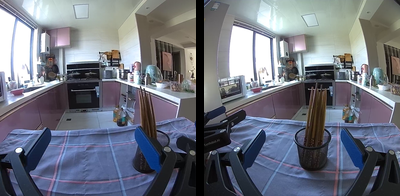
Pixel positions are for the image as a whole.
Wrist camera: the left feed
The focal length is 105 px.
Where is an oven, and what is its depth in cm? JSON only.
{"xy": [84, 95], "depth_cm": 244.4}
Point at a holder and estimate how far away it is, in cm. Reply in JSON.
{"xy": [162, 138], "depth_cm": 21.9}
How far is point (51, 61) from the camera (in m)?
2.523
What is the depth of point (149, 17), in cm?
158.2
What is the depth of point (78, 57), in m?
2.734
